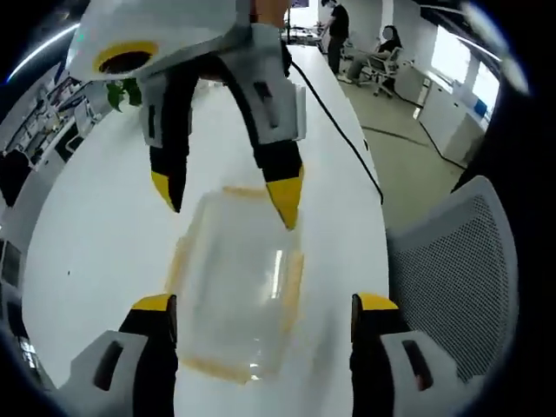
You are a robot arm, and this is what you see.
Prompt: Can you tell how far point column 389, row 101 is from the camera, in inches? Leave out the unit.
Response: 85.4

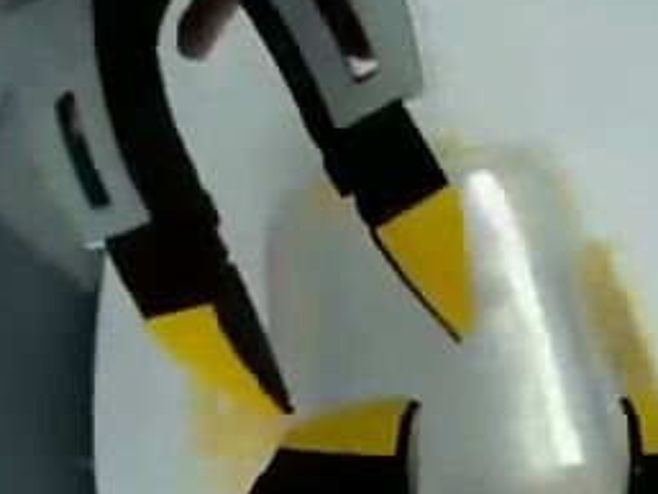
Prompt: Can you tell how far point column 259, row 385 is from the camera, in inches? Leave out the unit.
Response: 5.6

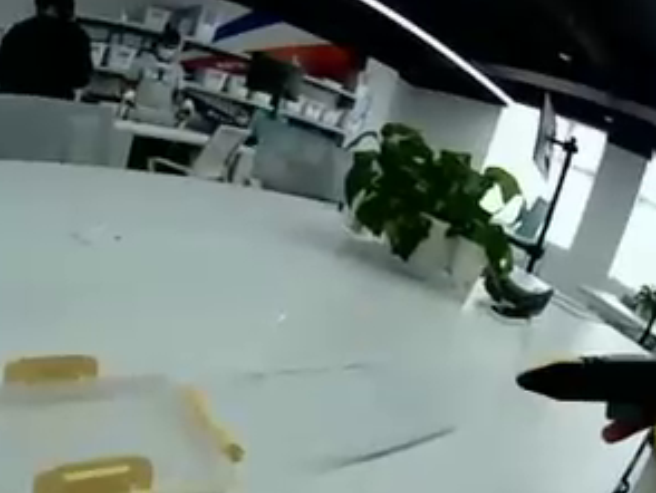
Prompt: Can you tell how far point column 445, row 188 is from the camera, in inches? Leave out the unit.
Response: 34.8

